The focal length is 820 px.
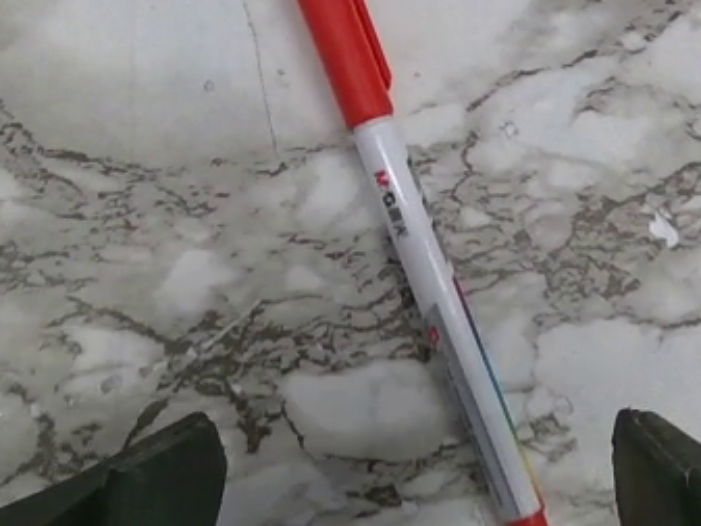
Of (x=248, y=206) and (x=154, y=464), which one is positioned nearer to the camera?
(x=154, y=464)

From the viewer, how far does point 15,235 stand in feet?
0.572

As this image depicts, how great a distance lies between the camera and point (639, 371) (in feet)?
0.628

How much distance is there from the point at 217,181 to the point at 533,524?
102mm

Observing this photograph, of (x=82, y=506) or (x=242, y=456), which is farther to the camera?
(x=242, y=456)

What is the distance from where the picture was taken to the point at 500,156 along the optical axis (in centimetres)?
19.0

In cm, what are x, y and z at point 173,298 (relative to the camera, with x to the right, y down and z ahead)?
(-3.7, 0.8, 17.8)

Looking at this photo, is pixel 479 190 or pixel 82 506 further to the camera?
pixel 479 190

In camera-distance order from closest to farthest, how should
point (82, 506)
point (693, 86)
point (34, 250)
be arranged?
point (82, 506)
point (34, 250)
point (693, 86)

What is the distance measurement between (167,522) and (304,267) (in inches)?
2.87

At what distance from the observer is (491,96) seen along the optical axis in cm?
19.1

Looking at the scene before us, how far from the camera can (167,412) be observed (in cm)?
17.6

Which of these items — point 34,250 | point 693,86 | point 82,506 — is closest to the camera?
point 82,506

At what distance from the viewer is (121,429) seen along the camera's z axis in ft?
0.573

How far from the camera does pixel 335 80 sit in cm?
17.9

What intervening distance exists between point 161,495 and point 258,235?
0.074m

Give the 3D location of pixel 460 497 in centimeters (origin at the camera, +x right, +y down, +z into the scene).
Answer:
(2.5, 5.4, 18.3)

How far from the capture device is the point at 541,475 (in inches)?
7.34

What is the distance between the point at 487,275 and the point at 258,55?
0.070 metres

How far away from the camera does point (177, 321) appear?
6.99 inches

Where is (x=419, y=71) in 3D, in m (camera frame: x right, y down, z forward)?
(0.016, -0.043, 0.189)

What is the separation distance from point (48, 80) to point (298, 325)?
7.1 cm
